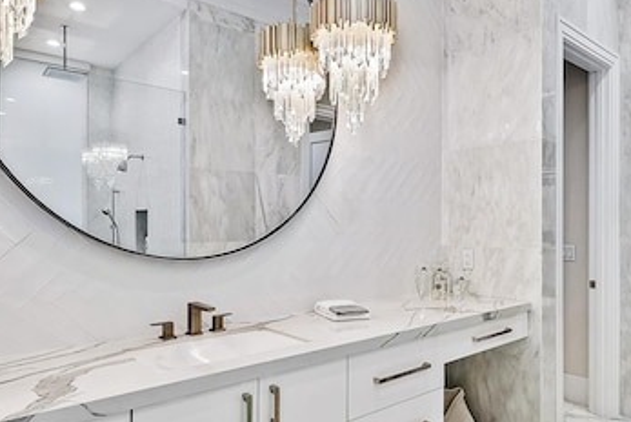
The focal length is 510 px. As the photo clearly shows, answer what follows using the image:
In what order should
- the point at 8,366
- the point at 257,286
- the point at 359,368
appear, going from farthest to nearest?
the point at 257,286 → the point at 359,368 → the point at 8,366

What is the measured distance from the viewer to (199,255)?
195cm

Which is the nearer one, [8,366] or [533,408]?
[8,366]

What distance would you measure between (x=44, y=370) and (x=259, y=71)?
1353mm

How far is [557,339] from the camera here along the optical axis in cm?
253

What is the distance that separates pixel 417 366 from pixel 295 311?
1.93ft

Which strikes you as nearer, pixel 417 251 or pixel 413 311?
pixel 413 311

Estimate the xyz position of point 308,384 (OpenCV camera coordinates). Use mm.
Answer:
(-20, 565, 1628)

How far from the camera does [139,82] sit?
6.01ft

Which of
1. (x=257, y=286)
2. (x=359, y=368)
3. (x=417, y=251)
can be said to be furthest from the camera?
(x=417, y=251)

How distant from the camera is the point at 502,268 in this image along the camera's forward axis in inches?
104

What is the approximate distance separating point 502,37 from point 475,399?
1.99 m

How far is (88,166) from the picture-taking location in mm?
1731

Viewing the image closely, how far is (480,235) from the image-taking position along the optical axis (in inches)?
109

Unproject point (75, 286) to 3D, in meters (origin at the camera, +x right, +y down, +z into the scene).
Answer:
(-0.78, 0.25, 1.71)

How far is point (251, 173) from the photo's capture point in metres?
2.13

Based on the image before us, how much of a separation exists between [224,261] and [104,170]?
563mm

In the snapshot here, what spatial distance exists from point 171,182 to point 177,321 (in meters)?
0.51

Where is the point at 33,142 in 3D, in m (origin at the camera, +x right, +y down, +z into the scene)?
(-0.87, -0.21, 1.63)

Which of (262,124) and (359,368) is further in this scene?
(262,124)

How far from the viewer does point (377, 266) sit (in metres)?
2.59

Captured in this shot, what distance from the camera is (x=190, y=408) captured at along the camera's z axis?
4.50 feet

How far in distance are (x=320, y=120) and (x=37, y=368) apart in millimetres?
1492
